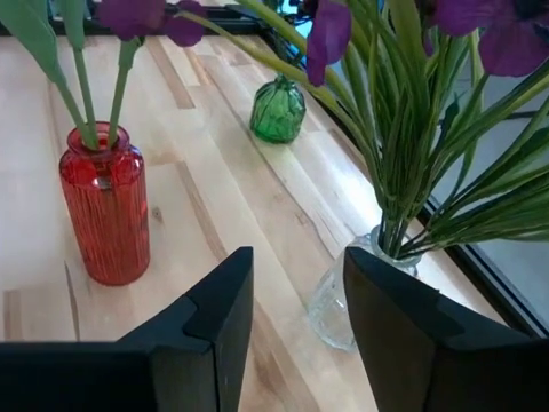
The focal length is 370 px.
Is the green vase located at x=278, y=110 left or right of the gripper, and by how much, in cm? Leave out the unit. Count right as positive.
-0.4

The distance from the gripper fingertips to the red vase located at x=103, y=173 is what, in cm? Leave out the unit.
17.2

How far must the end effector move forward until its tips are level with the green vase located at x=278, y=110, in cm? Leave out the unit.
36.0

